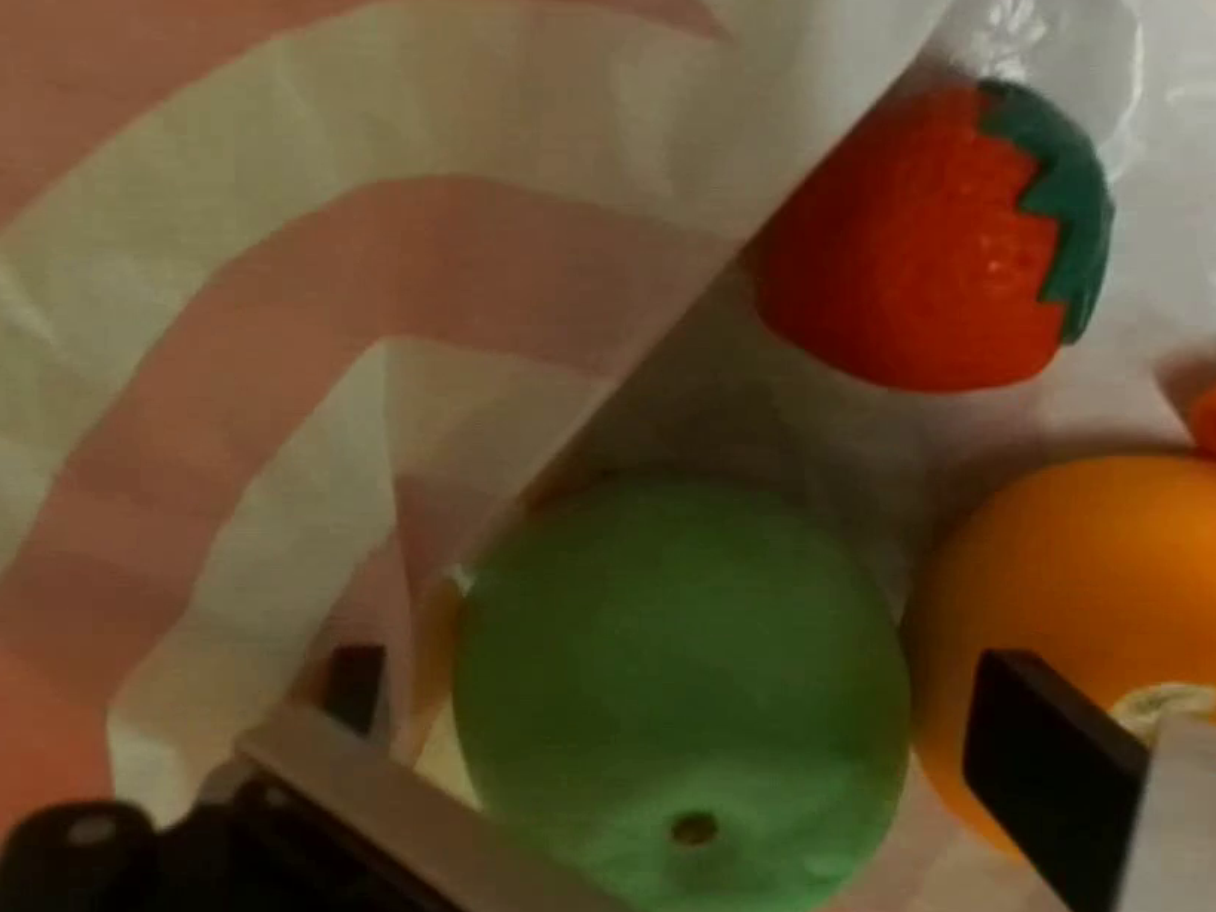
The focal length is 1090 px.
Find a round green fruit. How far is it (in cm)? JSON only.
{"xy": [680, 633], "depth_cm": 17.2}
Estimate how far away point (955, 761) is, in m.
0.187
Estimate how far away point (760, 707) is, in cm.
16.9
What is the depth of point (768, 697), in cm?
17.0
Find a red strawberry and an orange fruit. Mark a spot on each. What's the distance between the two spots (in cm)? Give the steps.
Red strawberry: pixel (919, 247), depth ≈ 15.9 cm
Orange fruit: pixel (1172, 615), depth ≈ 16.7 cm
Difference across the image ≈ 6.9 cm
Depth difference = 16.7 − 15.9 = 0.8 cm
Total distance = √(difference across the image² + depth difference²) = √(6.9² + 0.8²) = 6.9 cm
